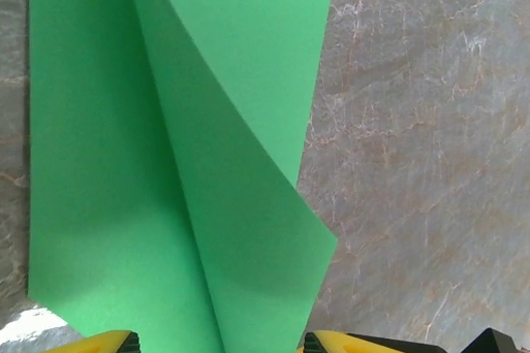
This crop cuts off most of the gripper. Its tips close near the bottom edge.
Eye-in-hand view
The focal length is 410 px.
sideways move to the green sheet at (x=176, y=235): left: 1.4 cm
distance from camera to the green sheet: 12.2 cm
